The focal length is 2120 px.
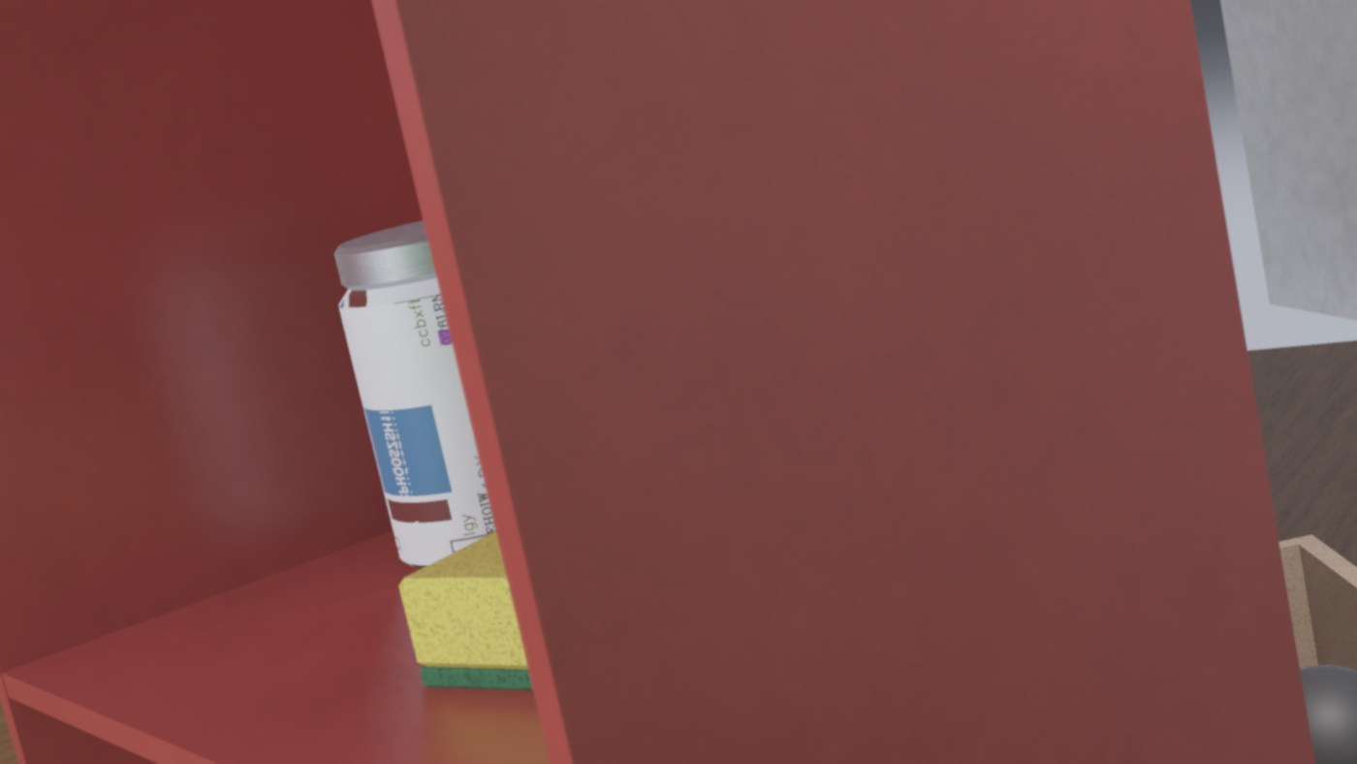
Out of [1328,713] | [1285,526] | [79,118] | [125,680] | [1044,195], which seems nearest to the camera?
[1044,195]

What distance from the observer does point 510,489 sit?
0.41 meters

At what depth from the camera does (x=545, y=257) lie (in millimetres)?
416

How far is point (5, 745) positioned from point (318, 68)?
1.991 ft

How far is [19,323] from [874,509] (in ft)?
1.27

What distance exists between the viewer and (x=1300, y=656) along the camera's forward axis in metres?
1.17

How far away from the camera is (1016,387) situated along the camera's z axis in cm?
49.3

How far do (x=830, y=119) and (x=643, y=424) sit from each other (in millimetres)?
81

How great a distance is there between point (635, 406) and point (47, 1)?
401 millimetres

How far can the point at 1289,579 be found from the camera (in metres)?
1.16

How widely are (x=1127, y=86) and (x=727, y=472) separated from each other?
150 millimetres

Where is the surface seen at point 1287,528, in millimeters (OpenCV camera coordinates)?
(1146, 276, 3987)

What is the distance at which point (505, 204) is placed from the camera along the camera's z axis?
411 mm

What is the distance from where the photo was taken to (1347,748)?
0.85 metres

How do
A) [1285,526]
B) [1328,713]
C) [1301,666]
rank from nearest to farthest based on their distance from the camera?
[1328,713] → [1301,666] → [1285,526]

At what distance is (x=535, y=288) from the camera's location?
16.34 inches

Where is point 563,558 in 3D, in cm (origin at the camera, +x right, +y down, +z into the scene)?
(-2.3, 3.5, 42.1)

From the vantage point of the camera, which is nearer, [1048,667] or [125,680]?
[1048,667]

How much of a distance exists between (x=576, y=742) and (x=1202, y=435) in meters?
0.20

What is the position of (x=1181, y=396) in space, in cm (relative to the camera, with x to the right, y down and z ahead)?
(12.5, 0.3, 52.6)

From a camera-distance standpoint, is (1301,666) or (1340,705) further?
(1301,666)

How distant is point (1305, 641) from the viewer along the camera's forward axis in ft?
3.82

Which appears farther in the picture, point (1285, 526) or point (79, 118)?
point (1285, 526)
